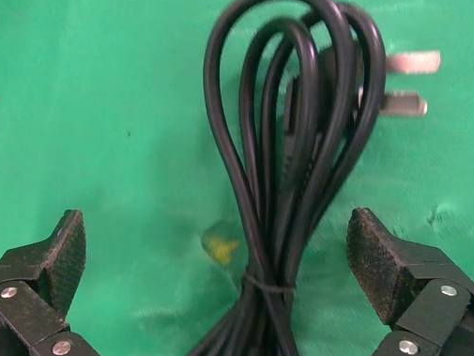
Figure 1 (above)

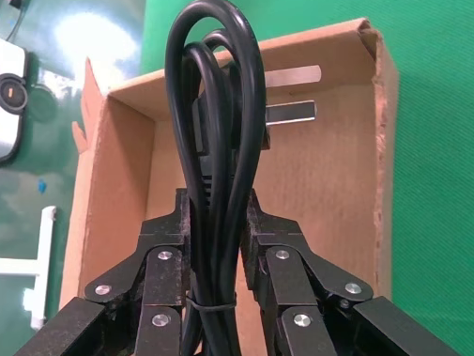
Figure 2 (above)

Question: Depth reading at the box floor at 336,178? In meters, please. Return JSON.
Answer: {"answer_m": 0.232}

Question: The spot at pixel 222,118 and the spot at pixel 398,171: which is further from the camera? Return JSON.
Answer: {"answer": "spot at pixel 398,171"}

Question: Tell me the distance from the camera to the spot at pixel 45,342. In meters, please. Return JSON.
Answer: {"answer_m": 0.085}

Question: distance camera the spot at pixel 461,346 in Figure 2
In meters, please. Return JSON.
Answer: {"answer_m": 0.187}

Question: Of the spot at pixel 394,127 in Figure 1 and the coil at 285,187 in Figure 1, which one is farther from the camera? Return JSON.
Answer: {"answer": "spot at pixel 394,127 in Figure 1"}

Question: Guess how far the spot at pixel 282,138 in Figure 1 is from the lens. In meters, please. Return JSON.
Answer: {"answer_m": 0.156}

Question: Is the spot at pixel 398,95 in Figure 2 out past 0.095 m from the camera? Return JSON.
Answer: {"answer": true}

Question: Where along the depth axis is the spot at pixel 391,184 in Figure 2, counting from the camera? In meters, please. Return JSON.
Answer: {"answer_m": 0.210}

